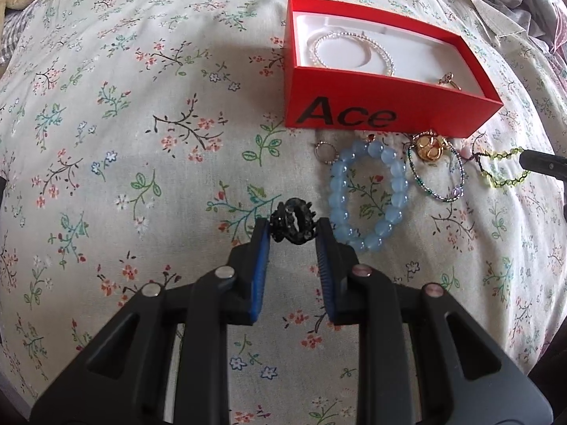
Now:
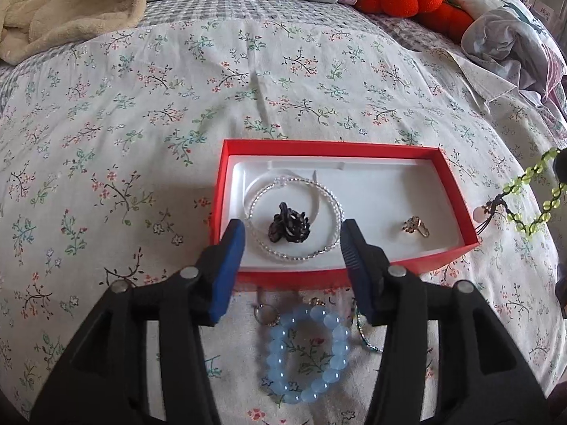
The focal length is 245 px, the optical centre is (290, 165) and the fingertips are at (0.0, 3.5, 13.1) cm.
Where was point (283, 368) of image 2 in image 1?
[345, 208]
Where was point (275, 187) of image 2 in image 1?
[332, 38]
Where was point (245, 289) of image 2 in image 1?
[305, 126]
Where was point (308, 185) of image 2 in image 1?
[359, 40]
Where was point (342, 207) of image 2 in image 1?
[390, 56]
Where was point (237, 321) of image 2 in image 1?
[298, 156]
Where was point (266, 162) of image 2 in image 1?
[323, 18]
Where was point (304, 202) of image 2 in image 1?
[358, 52]
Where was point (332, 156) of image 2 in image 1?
[377, 22]
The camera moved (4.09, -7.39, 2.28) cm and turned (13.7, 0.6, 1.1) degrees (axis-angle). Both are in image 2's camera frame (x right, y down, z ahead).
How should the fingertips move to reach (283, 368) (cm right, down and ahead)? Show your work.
Match in image 1: (345, 208)
Lens distortion: too large to triangulate
Estimated depth ≈ 12.3 cm
Right of the camera ≈ -0.5 cm
Down from the camera ≈ 13.8 cm
From the fingertips = (right, down, depth) - fingertips = (-0.5, 13.8, 12.3) - (0.0, 3.5, 13.1) = (-0.5, 10.3, -0.8) cm
Between the fingers? no
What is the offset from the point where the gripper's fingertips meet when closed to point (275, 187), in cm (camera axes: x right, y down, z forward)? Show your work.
Match in image 1: (332, 38)
Lens distortion: too large to triangulate
Estimated depth ≈ 17.1 cm
Right of the camera = (x - centre x) · depth / focal length = (275 - 290) · 17.1 / 245 = -1.0 cm
Down from the camera = (y - centre y) · depth / focal length = (187 - 165) · 17.1 / 245 = 1.5 cm
From the fingertips = (right, down, depth) - fingertips = (-1.0, 1.5, 17.1) - (0.0, 3.5, 13.1) = (-1.0, -2.0, 4.0) cm
Between the fingers? no
